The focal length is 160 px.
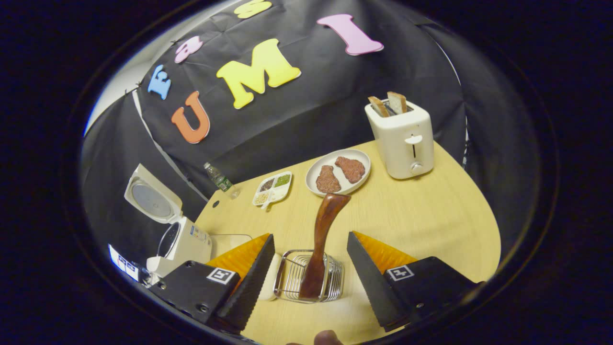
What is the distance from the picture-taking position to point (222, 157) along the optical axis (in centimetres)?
79.5

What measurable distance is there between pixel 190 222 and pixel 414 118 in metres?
0.688

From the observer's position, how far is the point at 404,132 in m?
0.238

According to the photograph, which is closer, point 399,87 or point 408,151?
point 408,151

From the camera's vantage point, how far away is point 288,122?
630 mm

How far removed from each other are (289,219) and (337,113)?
19.10 inches

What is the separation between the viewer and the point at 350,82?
1.565 feet

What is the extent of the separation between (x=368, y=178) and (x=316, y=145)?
0.355 m

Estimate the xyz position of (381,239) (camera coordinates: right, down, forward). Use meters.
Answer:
(0.137, 0.134, 0.237)

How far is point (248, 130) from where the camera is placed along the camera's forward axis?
2.247 feet

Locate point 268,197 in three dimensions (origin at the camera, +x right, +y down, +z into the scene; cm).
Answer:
(-13.6, 8.5, 51.5)

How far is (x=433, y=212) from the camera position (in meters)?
0.214

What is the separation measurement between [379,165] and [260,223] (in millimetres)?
404

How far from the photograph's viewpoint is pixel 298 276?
0.787ft

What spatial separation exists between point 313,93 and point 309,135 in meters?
0.213

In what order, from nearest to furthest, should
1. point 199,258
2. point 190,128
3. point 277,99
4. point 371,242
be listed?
point 371,242 → point 199,258 → point 277,99 → point 190,128

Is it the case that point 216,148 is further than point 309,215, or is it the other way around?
point 216,148

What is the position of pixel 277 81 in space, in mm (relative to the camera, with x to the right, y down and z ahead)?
(-131, -454, 529)

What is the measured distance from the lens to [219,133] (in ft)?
2.349

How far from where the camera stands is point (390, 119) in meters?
0.254

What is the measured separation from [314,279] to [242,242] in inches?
13.12

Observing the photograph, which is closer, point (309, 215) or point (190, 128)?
point (309, 215)

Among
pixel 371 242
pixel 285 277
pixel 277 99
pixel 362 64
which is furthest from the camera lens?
pixel 277 99
